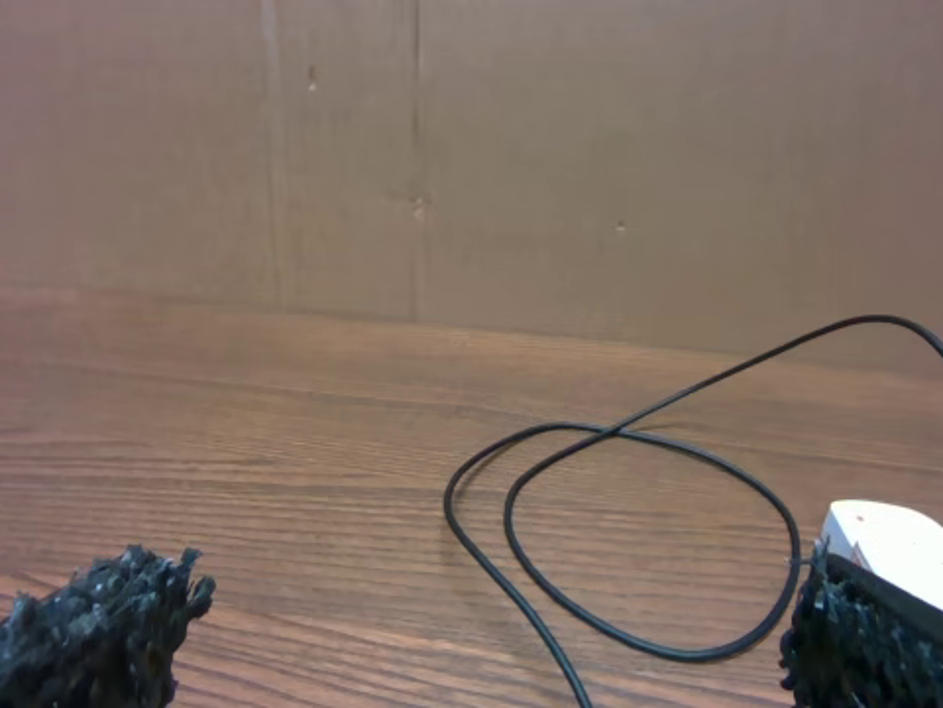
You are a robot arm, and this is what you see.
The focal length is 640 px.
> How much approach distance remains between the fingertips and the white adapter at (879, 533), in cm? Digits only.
17.5
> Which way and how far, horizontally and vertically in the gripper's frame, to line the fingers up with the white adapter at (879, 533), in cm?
right 18.7 and down 13.9
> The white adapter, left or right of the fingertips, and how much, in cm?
right 18.7
